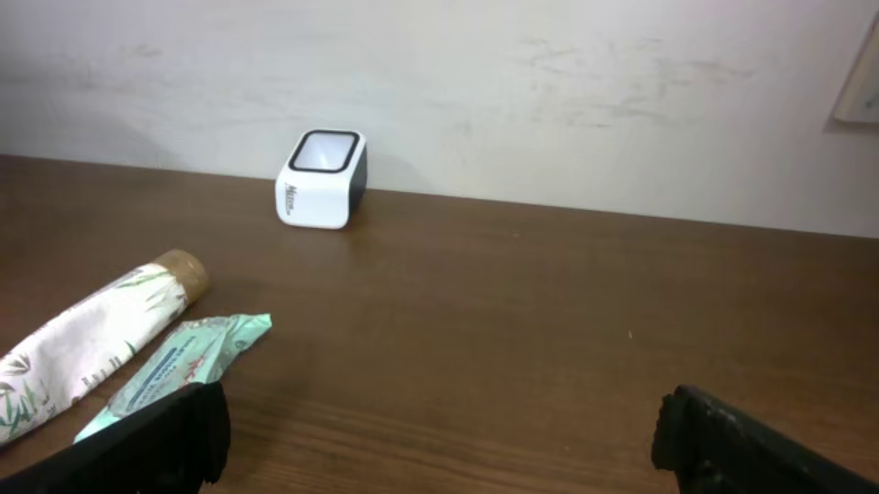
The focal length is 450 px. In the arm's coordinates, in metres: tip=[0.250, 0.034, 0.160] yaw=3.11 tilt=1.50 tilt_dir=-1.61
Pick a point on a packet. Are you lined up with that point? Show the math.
Packet: pixel (202, 345)
Going straight down, the gripper lands: below the image
Error right in the image ≈ -0.156 m
Error up in the image ≈ 0.165 m
Image right, in the arm's axes = (cos(yaw), sin(yaw)) = (cos(3.11), sin(3.11)) = (-1.000, 0.032)
Image up, in the arm's axes = (-sin(yaw), cos(yaw)) = (-0.032, -1.000)
Move = error right · image right + error up · image up = -0.156 · (-1.000, 0.032) + 0.165 · (-0.032, -1.000) = (0.151, -0.170) m
Goal = tip + move = (0.250, 0.034) + (0.151, -0.170) = (0.401, -0.136) m
Length of the move = √(0.151² + (-0.170)²) = 0.227 m
Lined up (within 0.02 m)? 0.227 ≥ 0.02, so no
